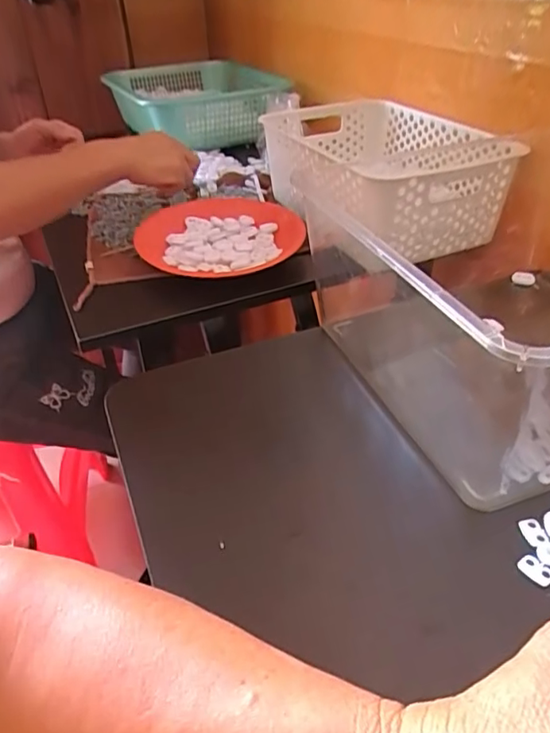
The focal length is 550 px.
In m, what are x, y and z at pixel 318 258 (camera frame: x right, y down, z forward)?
(0.046, -0.114, 0.584)

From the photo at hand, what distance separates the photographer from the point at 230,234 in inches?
25.91

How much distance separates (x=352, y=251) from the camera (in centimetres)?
59.9

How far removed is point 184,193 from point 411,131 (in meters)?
0.334

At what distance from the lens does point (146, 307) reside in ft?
2.012

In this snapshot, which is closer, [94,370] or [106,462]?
[94,370]

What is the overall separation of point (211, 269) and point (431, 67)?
49.4 cm

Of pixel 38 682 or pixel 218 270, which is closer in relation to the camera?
pixel 38 682

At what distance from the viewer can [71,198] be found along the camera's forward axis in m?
0.713

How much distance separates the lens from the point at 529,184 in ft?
1.994

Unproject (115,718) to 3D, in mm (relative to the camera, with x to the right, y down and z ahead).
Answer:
(-63, 139, 217)

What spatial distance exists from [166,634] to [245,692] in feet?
0.146

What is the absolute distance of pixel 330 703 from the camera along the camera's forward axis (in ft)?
0.662

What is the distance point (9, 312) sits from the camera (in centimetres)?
76.8

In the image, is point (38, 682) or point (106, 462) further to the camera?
point (106, 462)

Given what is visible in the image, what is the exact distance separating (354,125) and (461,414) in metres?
0.578

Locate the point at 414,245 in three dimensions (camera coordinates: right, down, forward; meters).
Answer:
(0.156, -0.135, 0.614)

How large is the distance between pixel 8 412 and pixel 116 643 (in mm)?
617

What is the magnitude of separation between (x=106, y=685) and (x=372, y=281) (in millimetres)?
498

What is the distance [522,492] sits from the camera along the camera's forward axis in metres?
0.360

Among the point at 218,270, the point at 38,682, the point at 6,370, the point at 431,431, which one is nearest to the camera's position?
the point at 38,682

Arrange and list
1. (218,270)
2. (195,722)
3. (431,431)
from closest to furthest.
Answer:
1. (195,722)
2. (431,431)
3. (218,270)

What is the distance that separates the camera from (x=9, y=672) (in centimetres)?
24.0
